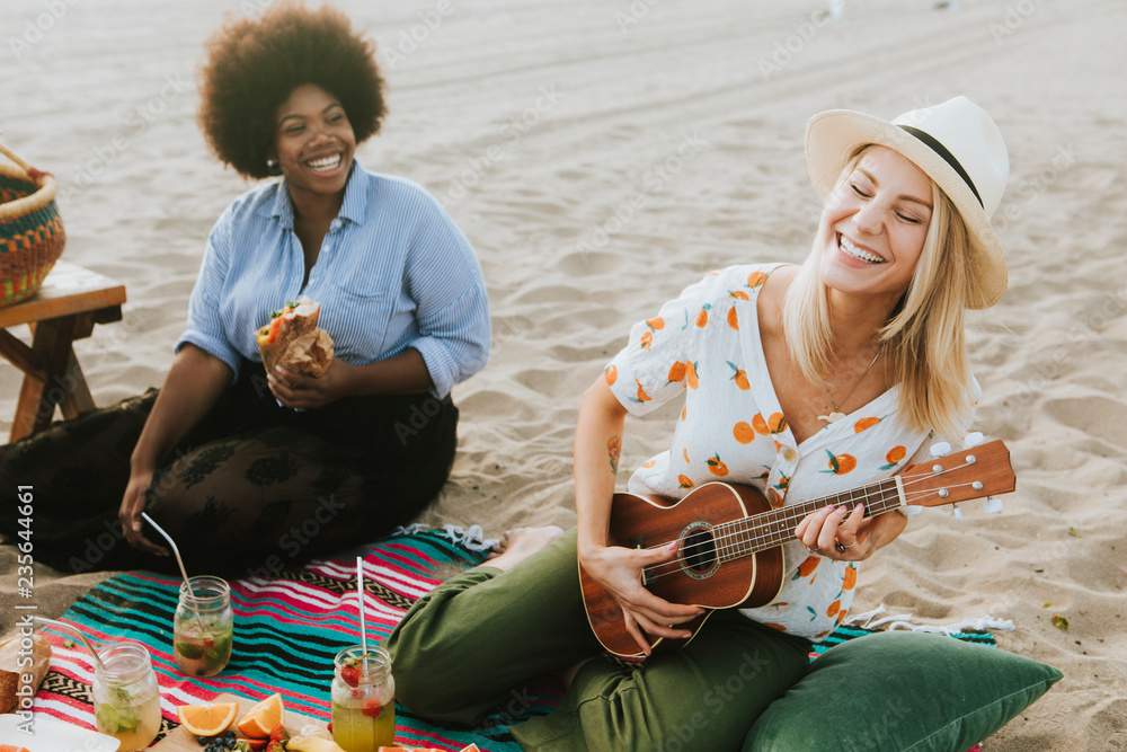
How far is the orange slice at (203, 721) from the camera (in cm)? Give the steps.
Edges: (177, 715), (237, 714)
True size ≈ 12.6 cm
Apparent size = sqrt((237 - 177)^2 + (715 - 714)^2) = 60 px
Focal length ≈ 920 px
Distance from the camera = focal length * true size / apparent size = 920 * 12.6 / 60 = 193.2 cm
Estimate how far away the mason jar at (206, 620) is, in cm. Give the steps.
Edges: (203, 576), (203, 675)
True size ≈ 27.8 cm
Apparent size = 675 - 576 = 99 px
Distance from the camera = focal length * true size / apparent size = 920 * 27.8 / 99 = 258.3 cm
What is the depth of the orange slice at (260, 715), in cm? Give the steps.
Edges: (241, 732), (282, 700)
True size ≈ 11.1 cm
Apparent size = sqrt((282 - 241)^2 + (732 - 700)^2) = 52 px
Distance from the camera = focal length * true size / apparent size = 920 * 11.1 / 52 = 196.4 cm
